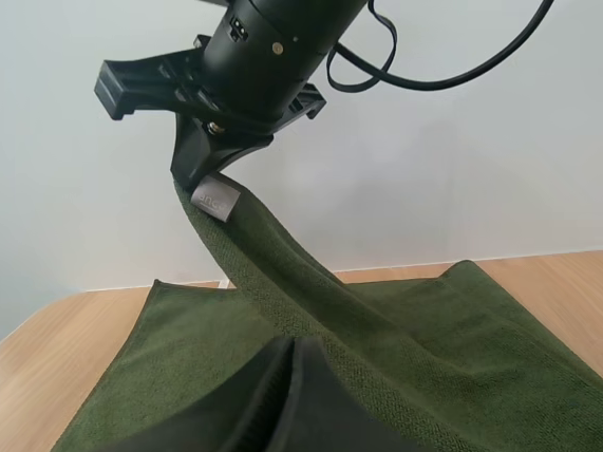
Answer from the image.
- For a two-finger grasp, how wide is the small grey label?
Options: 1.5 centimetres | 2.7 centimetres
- 2.7 centimetres
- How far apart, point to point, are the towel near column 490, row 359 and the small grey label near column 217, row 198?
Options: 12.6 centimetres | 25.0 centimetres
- 25.0 centimetres
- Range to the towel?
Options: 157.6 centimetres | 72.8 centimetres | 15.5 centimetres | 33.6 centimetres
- 33.6 centimetres
